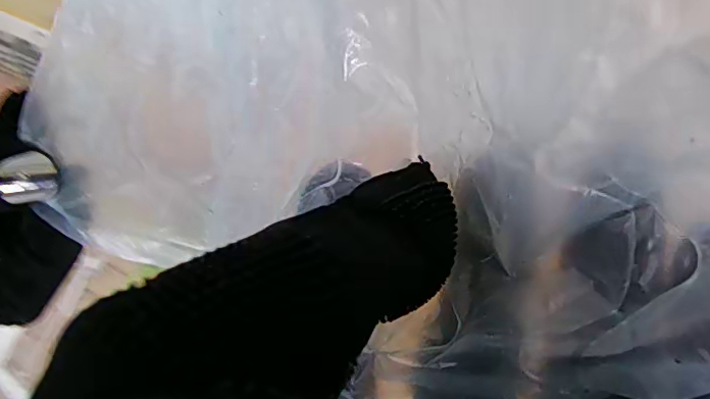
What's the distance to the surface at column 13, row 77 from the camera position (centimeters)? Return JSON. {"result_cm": 58.1}
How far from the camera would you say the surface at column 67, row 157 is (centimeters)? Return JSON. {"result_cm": 20.0}
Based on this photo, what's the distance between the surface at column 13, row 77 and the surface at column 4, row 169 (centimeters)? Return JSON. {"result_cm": 45.5}
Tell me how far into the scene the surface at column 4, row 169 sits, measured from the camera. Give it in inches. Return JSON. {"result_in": 7.5}
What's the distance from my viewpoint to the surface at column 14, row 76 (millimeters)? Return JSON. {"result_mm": 581}
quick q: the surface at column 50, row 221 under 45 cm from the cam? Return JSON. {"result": true}
